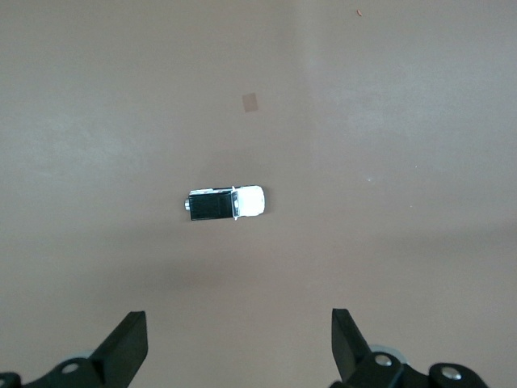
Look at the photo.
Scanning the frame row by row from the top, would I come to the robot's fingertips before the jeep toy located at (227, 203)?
No
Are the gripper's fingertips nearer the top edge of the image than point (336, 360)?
Yes
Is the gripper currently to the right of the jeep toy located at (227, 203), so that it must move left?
Yes
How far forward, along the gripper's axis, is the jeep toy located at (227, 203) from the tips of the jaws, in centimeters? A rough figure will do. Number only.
36
